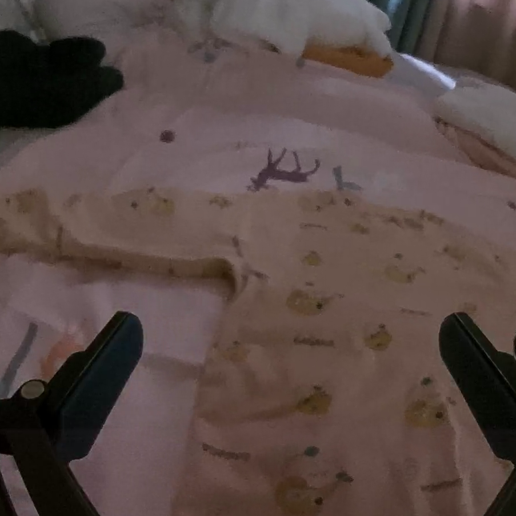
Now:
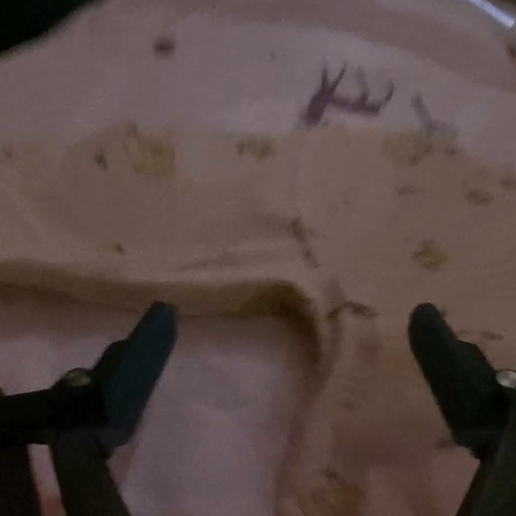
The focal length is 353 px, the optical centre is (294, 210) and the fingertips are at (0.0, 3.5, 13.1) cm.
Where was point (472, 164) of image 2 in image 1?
[363, 209]
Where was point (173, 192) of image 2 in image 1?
[173, 222]
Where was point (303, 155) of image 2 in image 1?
[247, 206]
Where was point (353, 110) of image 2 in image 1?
[288, 178]
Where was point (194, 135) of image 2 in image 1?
[185, 194]
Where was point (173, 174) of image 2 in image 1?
[171, 214]
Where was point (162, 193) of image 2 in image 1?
[167, 222]
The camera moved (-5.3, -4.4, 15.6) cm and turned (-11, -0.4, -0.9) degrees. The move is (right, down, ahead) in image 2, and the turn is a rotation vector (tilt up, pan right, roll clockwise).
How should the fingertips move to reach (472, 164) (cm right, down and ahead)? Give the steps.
Same point in image 1: (363, 209)
Lens distortion: too large to triangulate
Depth by eye: about 25.1 cm
Right of the camera: about 14.0 cm
Down from the camera: about -3.6 cm
From the fingertips = (right, down, depth) - fingertips = (14.0, -3.6, 25.1) - (0.0, 3.5, 13.1) = (14.0, -7.1, 12.0) cm
Between the fingers? no
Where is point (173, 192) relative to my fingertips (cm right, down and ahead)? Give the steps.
Same point in image 1: (173, 222)
Lens distortion: small
Corrected for the turn = (173, 222) rotated by (11, 0.4, 0.9) degrees = (175, 152)
Disparity in y = 152 - 192 = -40 px
Pixels from centre = 152 - 210 = -58 px
Depth = (focal length * move down - pixels from centre * move ahead) / disparity = (353 * (-4.4) - (-58) * 15.6) / (-40) = (-1553.2 - (-904.8)) / (-40) = -648.4 / (-40) = 16.2 cm
Right of the camera: about -5.8 cm
Down from the camera: about -0.8 cm
From the fingertips = (right, down, depth) - fingertips = (-5.8, -0.8, 16.2) - (0.0, 3.5, 13.1) = (-5.8, -4.3, 3.1) cm
Between the fingers? no
